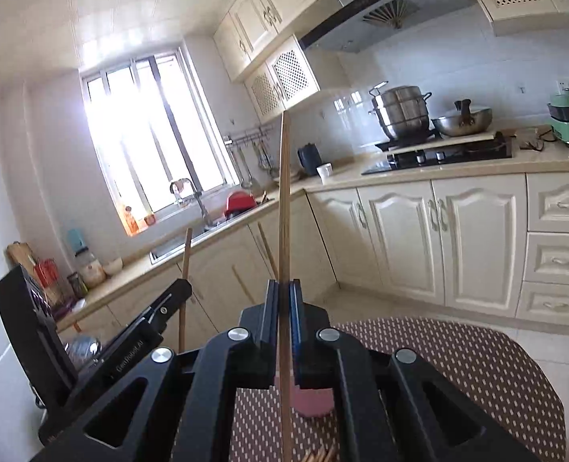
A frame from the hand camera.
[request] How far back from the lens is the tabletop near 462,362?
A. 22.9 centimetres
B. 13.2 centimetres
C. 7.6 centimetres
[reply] A.
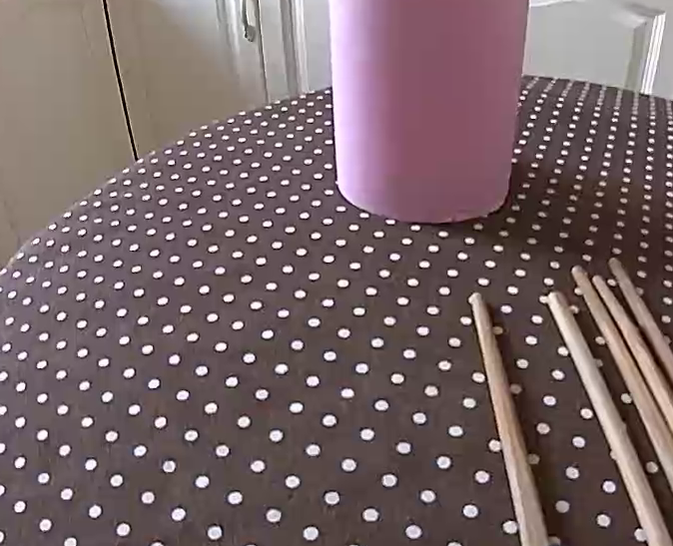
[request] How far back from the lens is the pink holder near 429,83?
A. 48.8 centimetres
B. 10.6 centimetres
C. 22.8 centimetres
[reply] C.
